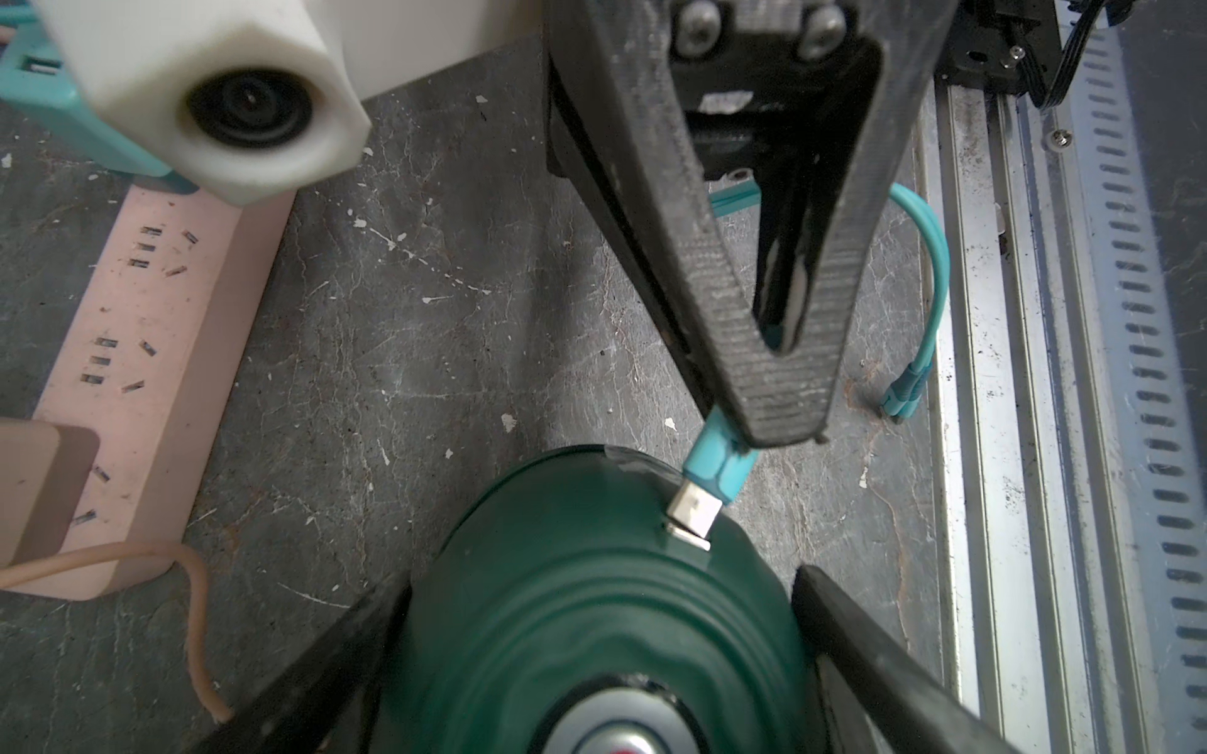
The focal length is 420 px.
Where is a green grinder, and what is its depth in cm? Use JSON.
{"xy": [588, 634], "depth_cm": 6.5}
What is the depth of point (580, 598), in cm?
6.6
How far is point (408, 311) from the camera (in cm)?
18.9
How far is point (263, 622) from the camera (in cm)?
16.0
